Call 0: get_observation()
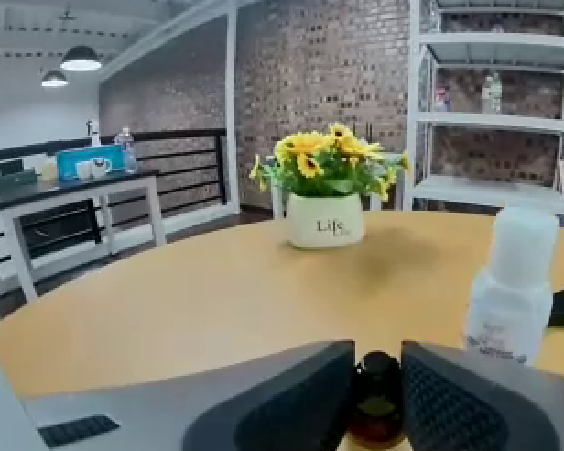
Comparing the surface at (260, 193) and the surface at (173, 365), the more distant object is the surface at (260, 193).
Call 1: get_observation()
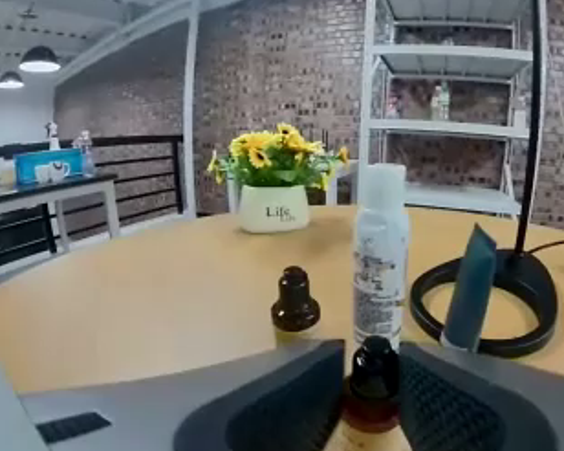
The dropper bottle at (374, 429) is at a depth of 0.10 m.
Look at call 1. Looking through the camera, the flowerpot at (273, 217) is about 0.49 m away.
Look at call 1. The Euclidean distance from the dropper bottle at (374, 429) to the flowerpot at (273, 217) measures 0.40 m.
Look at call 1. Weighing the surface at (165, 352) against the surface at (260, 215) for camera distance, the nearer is the surface at (165, 352).
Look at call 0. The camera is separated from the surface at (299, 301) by 0.30 m.
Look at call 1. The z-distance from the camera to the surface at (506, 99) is 1.44 m.
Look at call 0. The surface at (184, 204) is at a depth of 3.34 m.
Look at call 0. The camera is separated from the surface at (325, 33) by 2.20 m.
